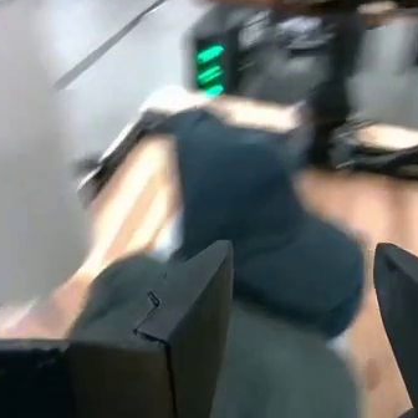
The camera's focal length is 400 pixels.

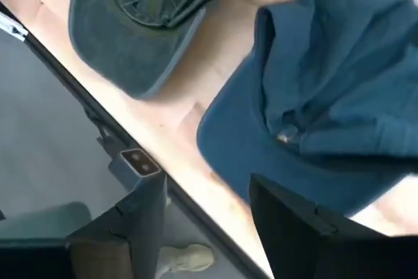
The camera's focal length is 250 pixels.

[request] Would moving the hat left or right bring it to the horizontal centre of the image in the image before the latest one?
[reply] left
